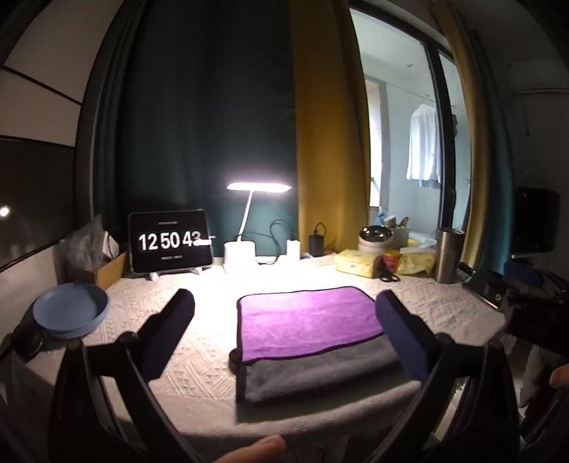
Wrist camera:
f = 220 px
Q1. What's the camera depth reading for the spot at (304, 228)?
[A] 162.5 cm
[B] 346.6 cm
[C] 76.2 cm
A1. [C]

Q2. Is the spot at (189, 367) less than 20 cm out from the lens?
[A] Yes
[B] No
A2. [B]

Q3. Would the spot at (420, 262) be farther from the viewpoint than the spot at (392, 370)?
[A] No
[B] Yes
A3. [B]

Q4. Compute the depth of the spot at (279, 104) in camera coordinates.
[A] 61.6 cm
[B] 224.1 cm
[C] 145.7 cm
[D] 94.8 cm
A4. [A]

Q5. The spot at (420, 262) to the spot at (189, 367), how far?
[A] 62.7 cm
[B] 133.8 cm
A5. [A]

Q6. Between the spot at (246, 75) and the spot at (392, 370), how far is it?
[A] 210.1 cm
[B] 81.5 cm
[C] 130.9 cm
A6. [B]

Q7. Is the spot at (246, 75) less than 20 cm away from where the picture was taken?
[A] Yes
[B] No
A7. [B]

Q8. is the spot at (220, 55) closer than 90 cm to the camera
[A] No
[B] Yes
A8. [B]

